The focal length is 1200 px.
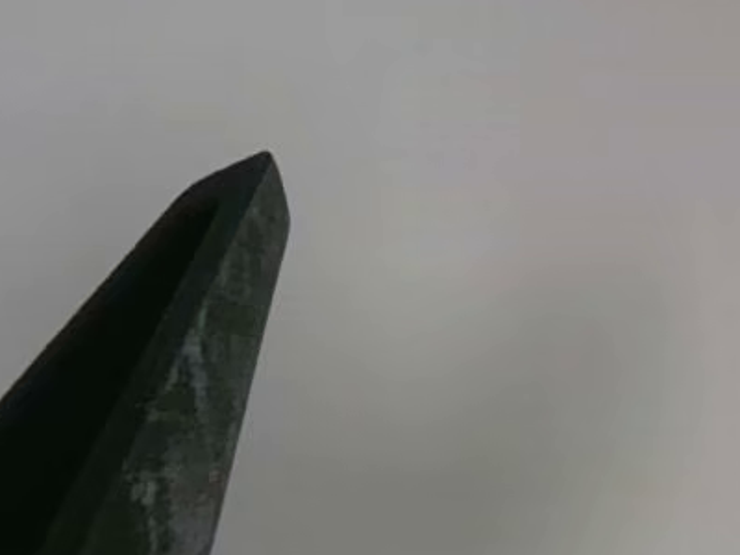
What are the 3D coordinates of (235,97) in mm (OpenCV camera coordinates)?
(-35, -51, 349)

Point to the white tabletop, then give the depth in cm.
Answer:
[655,28], 31.8 cm

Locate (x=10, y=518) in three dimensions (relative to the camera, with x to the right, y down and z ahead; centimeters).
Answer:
(-2.2, 1.5, 8.2)

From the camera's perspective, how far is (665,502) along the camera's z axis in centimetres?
27.2

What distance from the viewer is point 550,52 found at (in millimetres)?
325

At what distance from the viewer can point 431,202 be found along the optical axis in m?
0.319

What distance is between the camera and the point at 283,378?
314mm

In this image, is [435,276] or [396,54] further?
[396,54]

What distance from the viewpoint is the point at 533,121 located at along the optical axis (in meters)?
0.319

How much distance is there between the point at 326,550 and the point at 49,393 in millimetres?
209

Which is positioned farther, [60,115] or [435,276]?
[60,115]

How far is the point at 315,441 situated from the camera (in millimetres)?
305

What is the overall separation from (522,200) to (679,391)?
66mm

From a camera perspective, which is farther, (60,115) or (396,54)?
(60,115)

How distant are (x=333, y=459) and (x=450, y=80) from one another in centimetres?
10.7

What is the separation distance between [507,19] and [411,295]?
0.276ft

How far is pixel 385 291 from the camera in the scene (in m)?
0.314

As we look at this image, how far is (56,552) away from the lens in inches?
3.10
